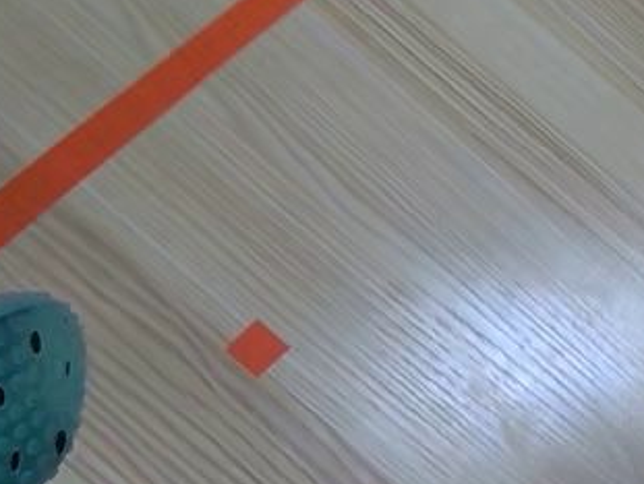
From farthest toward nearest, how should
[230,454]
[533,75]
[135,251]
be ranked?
[533,75] > [135,251] > [230,454]

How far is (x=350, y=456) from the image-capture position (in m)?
0.349

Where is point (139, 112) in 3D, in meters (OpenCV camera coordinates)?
(-0.082, -0.058, 0.392)

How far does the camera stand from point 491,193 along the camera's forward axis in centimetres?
40.7

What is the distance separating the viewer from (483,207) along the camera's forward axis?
1.324 feet

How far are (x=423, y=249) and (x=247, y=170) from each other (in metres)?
0.090

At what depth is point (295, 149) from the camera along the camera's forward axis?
398 mm

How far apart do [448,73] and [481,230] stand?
0.292 ft

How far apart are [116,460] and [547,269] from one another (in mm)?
217

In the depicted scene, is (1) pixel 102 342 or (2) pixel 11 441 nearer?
(2) pixel 11 441

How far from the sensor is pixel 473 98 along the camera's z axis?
0.426m

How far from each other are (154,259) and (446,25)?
0.655 ft

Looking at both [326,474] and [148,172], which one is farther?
[148,172]

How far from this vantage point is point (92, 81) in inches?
15.52

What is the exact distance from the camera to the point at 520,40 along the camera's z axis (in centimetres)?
44.5

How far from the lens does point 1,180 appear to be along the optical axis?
1.216 feet

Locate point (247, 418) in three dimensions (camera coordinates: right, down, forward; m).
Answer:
(-0.031, 0.075, 0.348)

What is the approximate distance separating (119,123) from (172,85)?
0.103 ft

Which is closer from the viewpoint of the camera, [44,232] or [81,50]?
[44,232]

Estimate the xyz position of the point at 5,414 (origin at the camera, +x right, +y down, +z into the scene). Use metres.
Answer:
(-0.039, 0.022, 0.106)

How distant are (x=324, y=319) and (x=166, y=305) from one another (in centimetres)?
6.8

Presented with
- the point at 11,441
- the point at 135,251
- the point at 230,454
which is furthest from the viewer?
the point at 135,251

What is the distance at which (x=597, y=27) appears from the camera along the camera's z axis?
458mm
